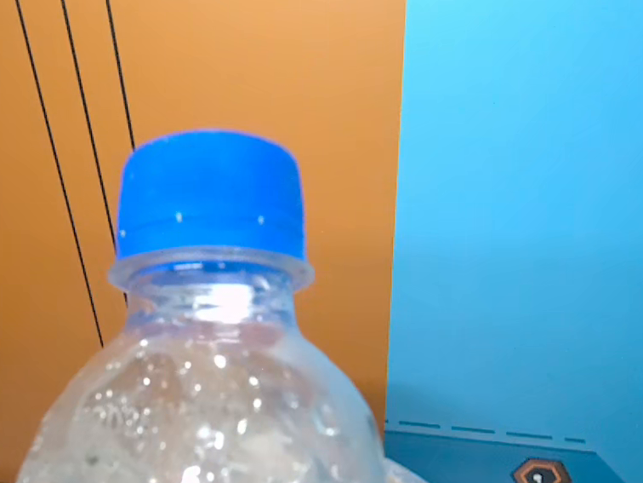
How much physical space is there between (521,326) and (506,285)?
3.7 cm

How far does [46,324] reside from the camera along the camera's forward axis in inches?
21.10

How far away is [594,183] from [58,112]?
1.288 ft

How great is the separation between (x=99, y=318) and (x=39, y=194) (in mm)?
124

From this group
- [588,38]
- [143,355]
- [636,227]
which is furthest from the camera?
[636,227]

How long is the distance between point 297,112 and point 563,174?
182mm

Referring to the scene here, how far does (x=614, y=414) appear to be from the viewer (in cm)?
50.8

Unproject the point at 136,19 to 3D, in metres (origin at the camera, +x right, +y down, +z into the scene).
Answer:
(-0.135, -0.147, 0.411)

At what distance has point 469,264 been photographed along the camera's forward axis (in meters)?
0.467

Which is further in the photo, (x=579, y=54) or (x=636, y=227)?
(x=636, y=227)

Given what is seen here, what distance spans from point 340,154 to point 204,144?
0.356 metres

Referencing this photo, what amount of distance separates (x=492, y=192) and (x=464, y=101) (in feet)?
0.210

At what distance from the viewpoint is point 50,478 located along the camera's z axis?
0.068 metres

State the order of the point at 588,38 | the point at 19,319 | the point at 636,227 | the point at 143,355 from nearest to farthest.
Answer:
the point at 143,355
the point at 588,38
the point at 636,227
the point at 19,319

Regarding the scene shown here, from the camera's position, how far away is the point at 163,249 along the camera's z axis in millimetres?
83

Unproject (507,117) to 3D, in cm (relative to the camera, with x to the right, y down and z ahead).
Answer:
(11.5, -7.2, 42.2)

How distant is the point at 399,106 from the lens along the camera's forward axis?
1.387 ft

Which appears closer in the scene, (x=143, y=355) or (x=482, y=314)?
(x=143, y=355)

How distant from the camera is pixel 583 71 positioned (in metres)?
0.407

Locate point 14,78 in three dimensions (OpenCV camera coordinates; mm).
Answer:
(-246, -122, 435)

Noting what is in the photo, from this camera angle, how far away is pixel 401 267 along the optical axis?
0.472 m

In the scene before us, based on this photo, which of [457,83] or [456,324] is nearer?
[457,83]

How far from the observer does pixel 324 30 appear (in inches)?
15.99
